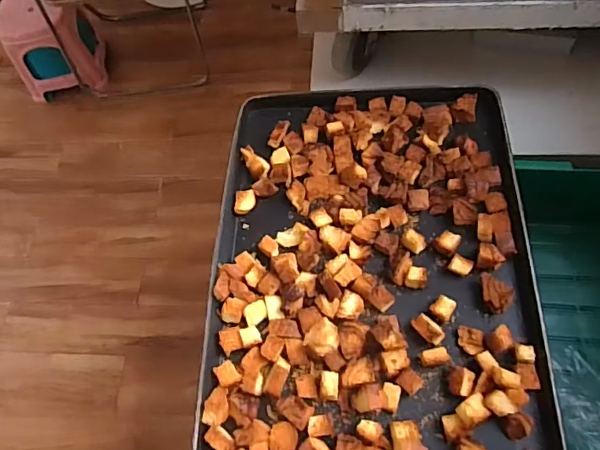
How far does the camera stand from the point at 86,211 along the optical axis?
1652 millimetres

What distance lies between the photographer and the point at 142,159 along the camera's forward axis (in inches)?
67.29

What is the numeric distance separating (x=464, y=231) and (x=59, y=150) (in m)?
1.564

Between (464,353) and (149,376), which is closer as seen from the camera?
(464,353)

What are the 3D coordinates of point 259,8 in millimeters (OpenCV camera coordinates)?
(-154, -819, 1872)

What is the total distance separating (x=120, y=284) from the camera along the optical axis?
1.499 metres

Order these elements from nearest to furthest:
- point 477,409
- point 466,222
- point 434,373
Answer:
1. point 477,409
2. point 434,373
3. point 466,222

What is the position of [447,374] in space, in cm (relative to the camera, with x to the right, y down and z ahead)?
(17.4, 17.6, 58.8)

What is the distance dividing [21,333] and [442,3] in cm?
140.4

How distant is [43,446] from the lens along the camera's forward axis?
4.331 feet

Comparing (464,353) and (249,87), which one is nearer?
(464,353)

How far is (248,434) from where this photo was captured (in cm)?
56.0

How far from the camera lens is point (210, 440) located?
0.559 metres

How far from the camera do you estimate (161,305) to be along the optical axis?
4.855ft

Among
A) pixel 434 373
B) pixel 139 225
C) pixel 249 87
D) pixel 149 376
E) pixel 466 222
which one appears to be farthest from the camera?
pixel 249 87

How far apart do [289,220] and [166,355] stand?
2.886 ft

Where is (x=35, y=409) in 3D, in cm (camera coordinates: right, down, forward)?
(-72.0, 50.5, 136.5)

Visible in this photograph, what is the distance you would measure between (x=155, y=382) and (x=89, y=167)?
2.624ft

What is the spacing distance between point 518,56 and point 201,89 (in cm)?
116.6

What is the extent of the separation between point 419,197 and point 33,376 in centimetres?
124.7

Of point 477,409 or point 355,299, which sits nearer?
point 477,409

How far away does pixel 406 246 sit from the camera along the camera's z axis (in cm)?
66.2

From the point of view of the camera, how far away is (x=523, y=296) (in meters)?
0.622
